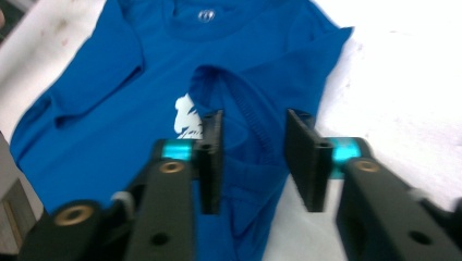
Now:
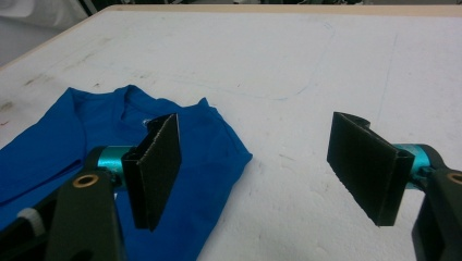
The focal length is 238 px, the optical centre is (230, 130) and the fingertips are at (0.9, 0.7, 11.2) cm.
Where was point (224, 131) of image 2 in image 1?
[307, 8]
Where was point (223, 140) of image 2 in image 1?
[307, 21]
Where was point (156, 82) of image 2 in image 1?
out of view
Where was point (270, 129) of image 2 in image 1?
out of view
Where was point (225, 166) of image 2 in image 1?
[313, 51]
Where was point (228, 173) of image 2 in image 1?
[317, 59]
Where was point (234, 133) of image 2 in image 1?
[320, 10]
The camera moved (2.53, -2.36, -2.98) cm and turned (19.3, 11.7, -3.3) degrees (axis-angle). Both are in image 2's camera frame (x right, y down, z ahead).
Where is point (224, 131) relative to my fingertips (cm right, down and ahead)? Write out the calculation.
Match in image 1: (307, 8)
Lens distortion: small
With the camera's turn undone = (307, 8) rotated by (-19.3, -11.7, 3.3) degrees = (255, 103)
Shift in x = 255 − 224 = 31 px
Pixels from centre = 255 − 230 = 25 px
Depth = (focal length × move right − pixels from centre × move ahead) / shift = (238 × 2.53 − 25 × (-2.98)) / 31 = (602.14 − (-74.5)) / 31 = 676.64 / 31 = 21.8 cm
Right of the camera = (x − centre x) × depth / focal length = (224 − 230) × 21.8 / 238 = -0.5 cm
Down from the camera = (y − centre y) × depth / focal length = (131 − 130) × 21.8 / 238 = 0.1 cm
Offset = (right, down, depth) − fingertips = (-0.5, 0.1, 21.8) − (0.9, 0.7, 11.2) = (-1.4, -0.6, 10.6) cm
Between the fingers? no
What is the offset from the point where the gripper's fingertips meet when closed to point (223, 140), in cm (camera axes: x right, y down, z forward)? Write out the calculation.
Match in image 1: (307, 21)
Lens distortion: small
With the camera's turn undone = (307, 21) rotated by (-19.3, -11.7, 3.3) degrees = (255, 113)
Shift in x = 255 − 223 = 32 px
Pixels from centre = 255 − 230 = 25 px
Depth = (focal length × move right − pixels from centre × move ahead) / shift = (238 × 2.53 − 25 × (-2.98)) / 32 = (602.14 − (-74.5)) / 32 = 676.64 / 32 = 21.1 cm
Right of the camera = (x − centre x) × depth / focal length = (223 − 230) × 21.1 / 238 = -0.6 cm
Down from the camera = (y − centre y) × depth / focal length = (140 − 130) × 21.1 / 238 = 0.9 cm
Offset = (right, down, depth) − fingertips = (-0.6, 0.9, 21.1) − (0.9, 0.7, 11.2) = (-1.5, 0.2, 9.9) cm
Between the fingers? no
